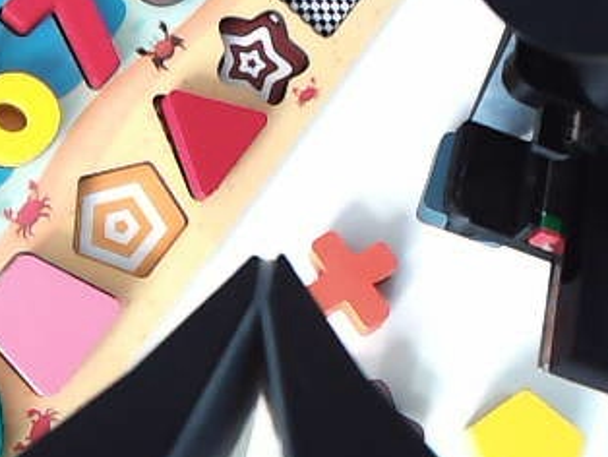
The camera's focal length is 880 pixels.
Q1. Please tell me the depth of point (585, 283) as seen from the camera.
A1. Maybe 18.6 cm.

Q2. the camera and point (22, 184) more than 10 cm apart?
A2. yes

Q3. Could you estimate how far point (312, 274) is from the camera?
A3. It's 30.7 cm away.

